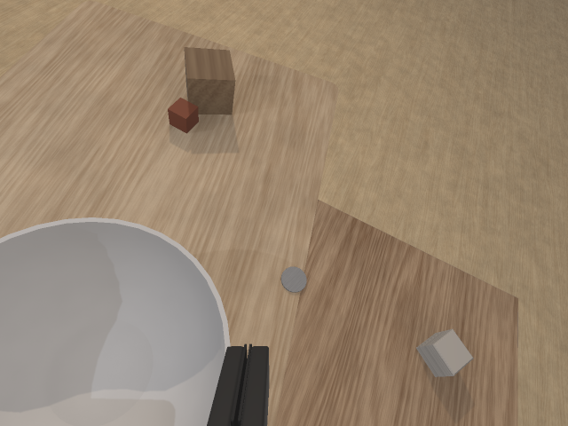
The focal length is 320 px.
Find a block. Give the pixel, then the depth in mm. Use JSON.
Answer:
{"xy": [445, 353], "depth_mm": 256}

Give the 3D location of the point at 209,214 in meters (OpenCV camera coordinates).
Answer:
(-0.071, 0.001, 0.298)

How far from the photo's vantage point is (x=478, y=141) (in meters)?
1.43

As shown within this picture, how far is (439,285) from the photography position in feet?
1.04

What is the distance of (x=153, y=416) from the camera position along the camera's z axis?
0.21 meters

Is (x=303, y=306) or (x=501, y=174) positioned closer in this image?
(x=303, y=306)

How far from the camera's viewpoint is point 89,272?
227mm

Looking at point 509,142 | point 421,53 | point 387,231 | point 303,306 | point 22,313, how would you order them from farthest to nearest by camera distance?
1. point 421,53
2. point 509,142
3. point 387,231
4. point 303,306
5. point 22,313

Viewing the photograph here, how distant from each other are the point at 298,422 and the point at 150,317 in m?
0.14

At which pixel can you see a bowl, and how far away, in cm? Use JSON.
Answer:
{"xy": [106, 327], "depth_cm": 23.2}

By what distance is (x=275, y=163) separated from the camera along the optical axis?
34.4 centimetres

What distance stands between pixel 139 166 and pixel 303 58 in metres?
1.34

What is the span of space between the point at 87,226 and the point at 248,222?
137mm

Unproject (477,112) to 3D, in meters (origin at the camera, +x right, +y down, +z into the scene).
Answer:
(0.937, -0.489, 1.536)

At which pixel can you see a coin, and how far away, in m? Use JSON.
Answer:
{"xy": [294, 280], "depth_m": 0.283}

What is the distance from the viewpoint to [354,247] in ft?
1.04

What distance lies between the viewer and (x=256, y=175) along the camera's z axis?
1.085ft

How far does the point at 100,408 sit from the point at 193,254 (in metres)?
0.12

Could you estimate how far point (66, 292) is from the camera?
224mm

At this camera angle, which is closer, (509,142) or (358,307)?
(358,307)
